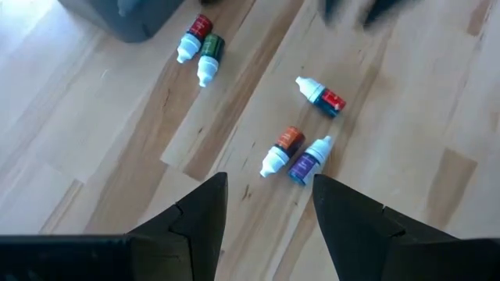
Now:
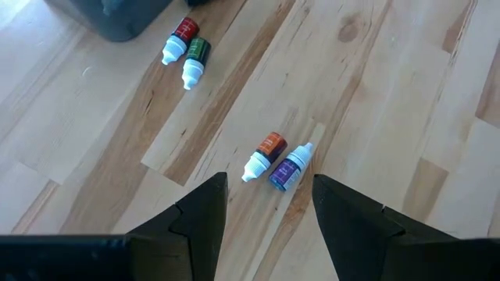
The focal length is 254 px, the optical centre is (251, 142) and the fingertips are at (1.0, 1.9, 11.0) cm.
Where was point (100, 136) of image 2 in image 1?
[120, 135]
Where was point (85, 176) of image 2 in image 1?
[107, 175]
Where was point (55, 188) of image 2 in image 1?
[79, 187]
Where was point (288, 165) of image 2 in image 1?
[307, 159]
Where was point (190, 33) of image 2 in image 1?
[204, 30]
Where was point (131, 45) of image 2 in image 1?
[147, 45]
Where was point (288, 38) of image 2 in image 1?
[302, 30]
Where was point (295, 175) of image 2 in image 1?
[315, 169]
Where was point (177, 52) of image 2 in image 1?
[192, 50]
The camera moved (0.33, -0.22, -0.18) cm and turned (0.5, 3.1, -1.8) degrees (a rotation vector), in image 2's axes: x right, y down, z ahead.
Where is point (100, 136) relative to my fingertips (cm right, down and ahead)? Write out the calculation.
Match in image 1: (120, 135)
Lens distortion: small
With the camera's turn undone = (120, 135) rotated by (-0.5, -3.1, 1.8) degrees = (102, 133)
Shift in y = 133 − 136 = -3 px, too small to triangulate
Depth ≈ 22.0 cm
Right of the camera ≈ -13.3 cm
Down from the camera ≈ -0.6 cm
From the fingertips = (right, down, depth) − fingertips = (-13.3, -0.6, 22.0) − (1.0, 1.9, 11.0) = (-14.3, -2.5, 11.0) cm
Between the fingers? no
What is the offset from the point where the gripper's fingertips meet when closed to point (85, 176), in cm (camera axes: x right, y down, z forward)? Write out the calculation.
Match in image 1: (107, 175)
Lens distortion: small
With the camera's turn undone = (107, 175) rotated by (-0.5, -3.1, 1.8) degrees = (87, 173)
Shift in y = 173 − 176 = -3 px, too small to triangulate
Depth ≈ 21.1 cm
Right of the camera ≈ -14.0 cm
Down from the camera ≈ 2.8 cm
From the fingertips = (right, down, depth) − fingertips = (-14.0, 2.8, 21.1) − (1.0, 1.9, 11.0) = (-15.0, 0.9, 10.1) cm
Between the fingers? no
